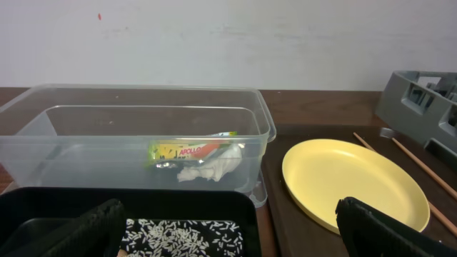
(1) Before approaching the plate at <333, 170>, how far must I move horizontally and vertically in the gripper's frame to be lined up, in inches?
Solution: 6.3 in to the right; 5.7 in down
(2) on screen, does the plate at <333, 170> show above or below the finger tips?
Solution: above
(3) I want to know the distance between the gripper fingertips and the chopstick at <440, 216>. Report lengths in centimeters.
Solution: about 34.4 cm
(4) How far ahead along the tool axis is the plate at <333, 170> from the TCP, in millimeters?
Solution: about 222 mm
